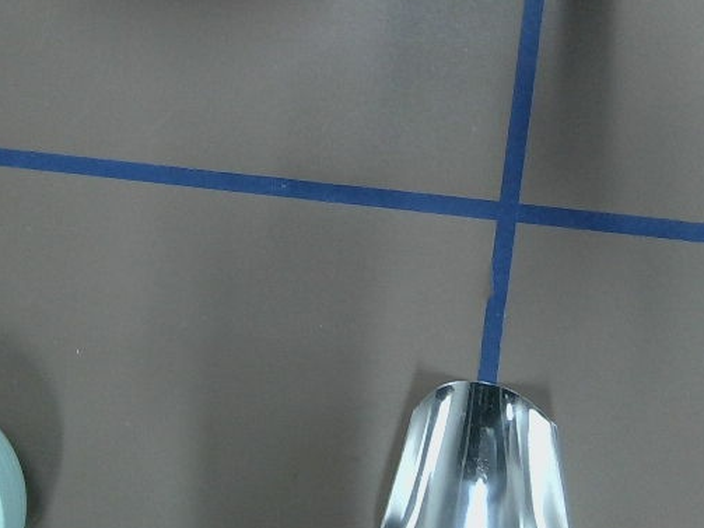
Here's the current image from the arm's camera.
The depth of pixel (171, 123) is three hundred fifty-four millimetres.
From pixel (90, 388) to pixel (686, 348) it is three hundred sixteen millimetres.
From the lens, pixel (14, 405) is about three hundred fifty-eight millimetres away.
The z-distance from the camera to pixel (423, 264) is three hundred forty-one millimetres.
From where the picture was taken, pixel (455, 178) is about three hundred forty millimetres away.
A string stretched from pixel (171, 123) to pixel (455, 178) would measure one hundred fifty-seven millimetres.
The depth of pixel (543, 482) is three hundred seventeen millimetres.
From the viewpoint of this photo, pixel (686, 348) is three hundred twenty-nine millimetres away.
